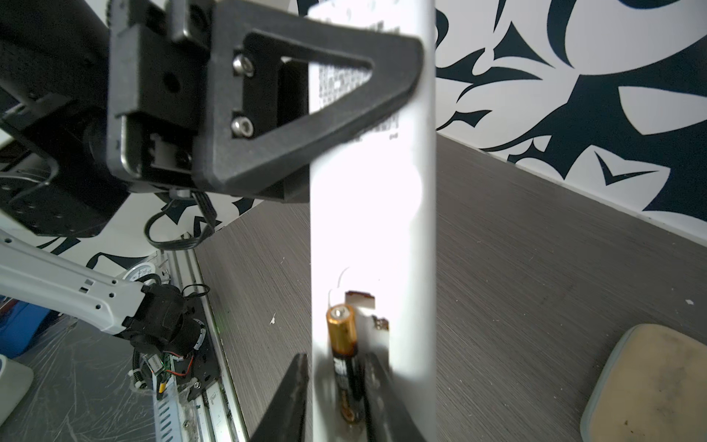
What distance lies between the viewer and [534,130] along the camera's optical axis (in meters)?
0.525

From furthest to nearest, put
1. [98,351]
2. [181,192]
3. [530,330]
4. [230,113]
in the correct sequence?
[98,351], [530,330], [181,192], [230,113]

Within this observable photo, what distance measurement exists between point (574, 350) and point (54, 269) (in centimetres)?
69.2

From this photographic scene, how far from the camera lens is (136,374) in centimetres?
45.9

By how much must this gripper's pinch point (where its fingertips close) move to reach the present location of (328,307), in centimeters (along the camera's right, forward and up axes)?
(-0.3, 0.2, 2.0)

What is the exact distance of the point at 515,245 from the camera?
0.450 m

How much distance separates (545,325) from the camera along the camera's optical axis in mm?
364

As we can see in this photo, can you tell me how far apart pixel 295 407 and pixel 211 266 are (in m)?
0.613

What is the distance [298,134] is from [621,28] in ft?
1.854

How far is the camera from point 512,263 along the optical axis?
430 mm

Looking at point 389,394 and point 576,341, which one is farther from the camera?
point 576,341

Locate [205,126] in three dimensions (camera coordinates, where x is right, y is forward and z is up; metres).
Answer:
(-0.051, 0.095, 0.035)

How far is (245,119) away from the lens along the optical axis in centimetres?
9.1

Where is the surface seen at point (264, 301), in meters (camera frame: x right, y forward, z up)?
(-0.150, 0.505, -0.149)

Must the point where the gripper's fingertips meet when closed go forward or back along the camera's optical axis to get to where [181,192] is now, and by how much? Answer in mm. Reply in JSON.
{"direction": "forward", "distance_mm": 19}

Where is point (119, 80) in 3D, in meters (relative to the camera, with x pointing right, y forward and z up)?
(-0.074, 0.084, 0.046)

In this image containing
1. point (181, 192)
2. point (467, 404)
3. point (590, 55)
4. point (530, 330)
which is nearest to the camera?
point (181, 192)

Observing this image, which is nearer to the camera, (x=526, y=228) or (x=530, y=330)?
(x=530, y=330)

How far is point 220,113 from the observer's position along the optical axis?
3.57 inches

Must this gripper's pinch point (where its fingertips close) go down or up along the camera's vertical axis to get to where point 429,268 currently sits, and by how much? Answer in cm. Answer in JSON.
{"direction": "up", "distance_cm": 3.6}

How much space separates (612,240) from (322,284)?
567 millimetres

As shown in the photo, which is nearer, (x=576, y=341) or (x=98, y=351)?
(x=576, y=341)

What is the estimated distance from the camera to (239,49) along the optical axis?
0.296ft

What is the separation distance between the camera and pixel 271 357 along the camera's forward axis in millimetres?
433

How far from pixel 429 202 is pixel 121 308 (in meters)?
0.444

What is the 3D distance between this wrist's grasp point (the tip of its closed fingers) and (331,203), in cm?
5.8

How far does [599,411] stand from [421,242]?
37.6cm
